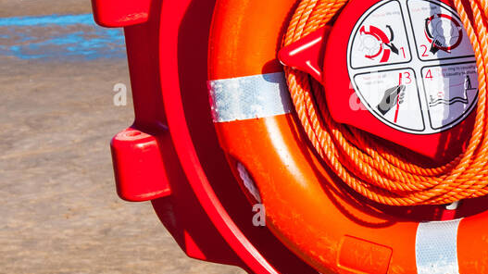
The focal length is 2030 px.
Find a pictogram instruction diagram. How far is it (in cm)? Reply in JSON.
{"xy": [413, 65], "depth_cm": 325.8}
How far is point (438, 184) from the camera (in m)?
3.280
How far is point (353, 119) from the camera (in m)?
3.302
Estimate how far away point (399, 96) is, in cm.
327.3
